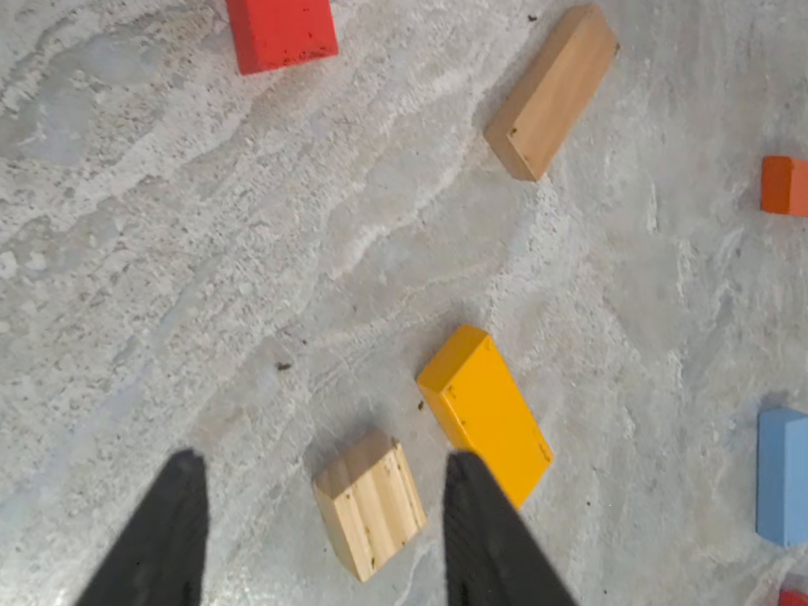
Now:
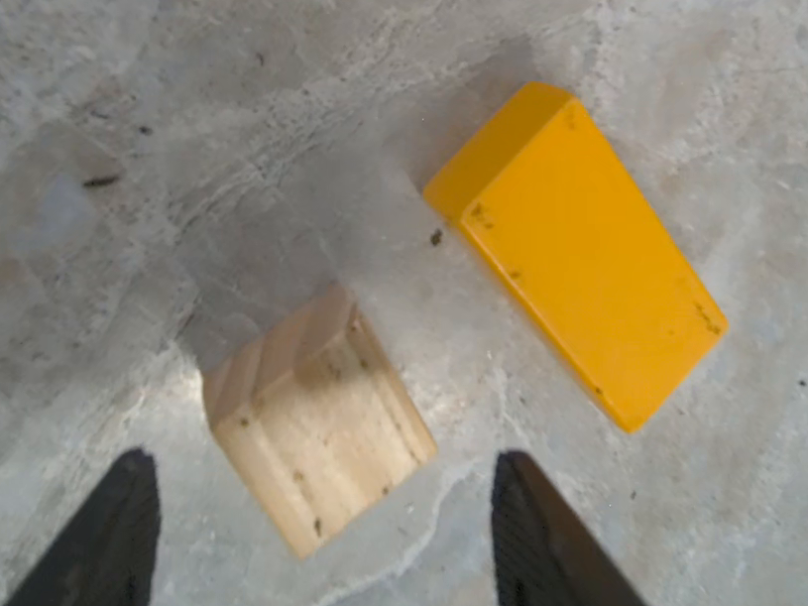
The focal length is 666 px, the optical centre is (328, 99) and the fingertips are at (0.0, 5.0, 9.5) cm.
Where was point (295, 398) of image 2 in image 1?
[370, 482]
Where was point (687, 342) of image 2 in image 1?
[535, 466]
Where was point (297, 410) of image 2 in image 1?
[370, 488]
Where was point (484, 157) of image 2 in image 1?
[447, 360]
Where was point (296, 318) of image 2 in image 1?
[359, 446]
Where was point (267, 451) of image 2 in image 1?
[355, 512]
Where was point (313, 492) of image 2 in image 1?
[373, 540]
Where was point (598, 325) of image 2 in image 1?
[498, 452]
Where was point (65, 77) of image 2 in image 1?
[277, 314]
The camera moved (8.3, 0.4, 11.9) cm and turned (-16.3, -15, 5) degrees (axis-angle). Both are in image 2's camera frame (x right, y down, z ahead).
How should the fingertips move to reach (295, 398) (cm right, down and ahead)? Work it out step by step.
Same point in image 1: (370, 482)
Lens distortion: small
Without the rotation = (370, 482) rotated by (16.3, 15, -5) degrees = (562, 261)
Parallax in x = 562 - 295 = 267 px
Pixels from centre = 562 - 328 = 234 px
Depth = (focal length * move right - pixels from centre * move ahead) / parallax = (666 * 8.3 - 234 * 11.9) / 267 = (5527.8 - 2784.6) / 267 = 2743.2 / 267 = 10.3 cm
Right of the camera ~ -0.5 cm
Down from the camera ~ 4.3 cm
Offset = (right, down, depth) - fingertips = (-0.5, 4.3, 10.3) - (0.0, 5.0, 9.5) = (-0.5, -0.7, 0.8) cm
Between the fingers? maybe
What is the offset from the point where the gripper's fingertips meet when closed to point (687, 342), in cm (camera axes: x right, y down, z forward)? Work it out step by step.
Same point in image 1: (535, 466)
Lens distortion: small, but non-square pixels can throw off triangulation
Estimated depth ~ 12.6 cm
Right of the camera ~ 6.8 cm
Down from the camera ~ 4.3 cm
Offset = (right, down, depth) - fingertips = (6.8, 4.3, 12.6) - (0.0, 5.0, 9.5) = (6.8, -0.7, 3.1) cm
Between the fingers? no
